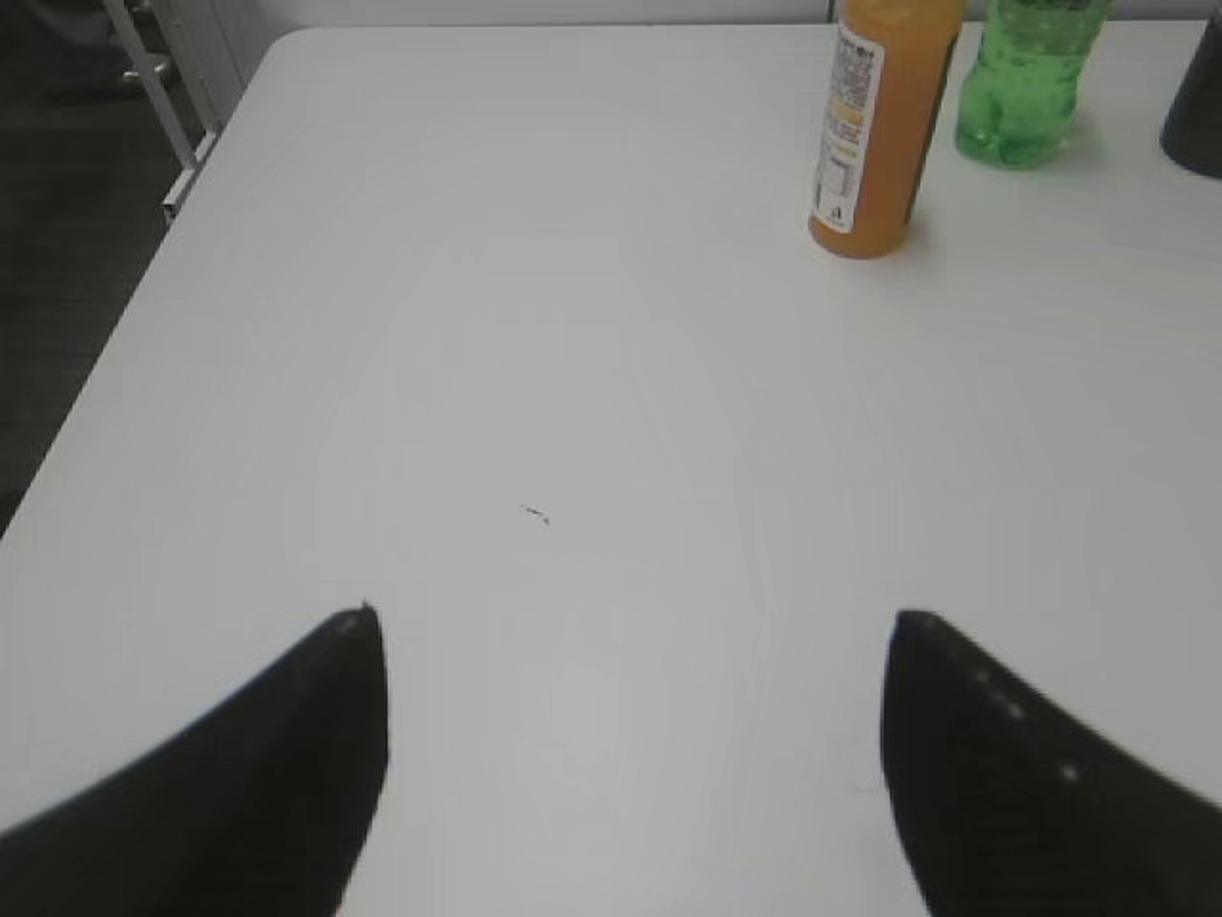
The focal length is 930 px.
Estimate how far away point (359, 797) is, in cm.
10.9
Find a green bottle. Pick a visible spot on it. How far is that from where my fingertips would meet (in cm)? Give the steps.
Where the fingertips would meet: pixel (634, 685), depth ≈ 12.0 cm
Green bottle: pixel (1020, 90), depth ≈ 46.0 cm
Forward = object depth - fingertip depth = 46.0 - 12.0 = 34.0 cm
Right of the fingertips ≈ 19.4 cm
Down from the fingertips ≈ -19.8 cm
Distance = √(forward² + right² + down²) = √(34.0² + 19.4² + (-19.8)²) = 43.9 cm
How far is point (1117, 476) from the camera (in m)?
0.36
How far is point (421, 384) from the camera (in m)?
0.41
